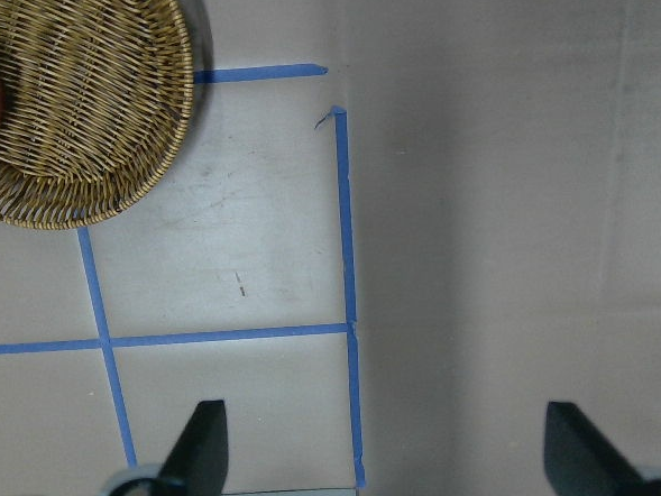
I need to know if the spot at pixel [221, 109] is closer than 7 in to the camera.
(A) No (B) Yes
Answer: (A) No
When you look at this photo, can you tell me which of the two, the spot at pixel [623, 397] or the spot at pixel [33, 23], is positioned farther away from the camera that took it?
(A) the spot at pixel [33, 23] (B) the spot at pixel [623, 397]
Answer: (B) the spot at pixel [623, 397]
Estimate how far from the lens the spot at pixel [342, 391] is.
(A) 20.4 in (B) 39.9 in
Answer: (A) 20.4 in
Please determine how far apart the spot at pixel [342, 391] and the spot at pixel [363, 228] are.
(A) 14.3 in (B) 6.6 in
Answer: (B) 6.6 in
